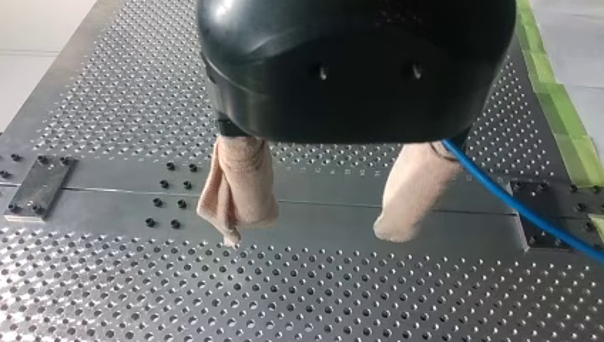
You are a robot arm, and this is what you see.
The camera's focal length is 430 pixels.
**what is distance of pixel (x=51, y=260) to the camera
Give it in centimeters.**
Its depth is about 49.2 centimeters.

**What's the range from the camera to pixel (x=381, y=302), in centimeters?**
About 46.4 centimeters.

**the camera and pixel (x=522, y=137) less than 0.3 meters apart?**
Nope

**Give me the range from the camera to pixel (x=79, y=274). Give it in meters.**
0.481 meters or so.

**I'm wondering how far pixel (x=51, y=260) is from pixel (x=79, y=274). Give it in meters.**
I get 0.040 meters.

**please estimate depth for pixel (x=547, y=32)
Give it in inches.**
The camera is 31.4 inches from pixel (x=547, y=32).

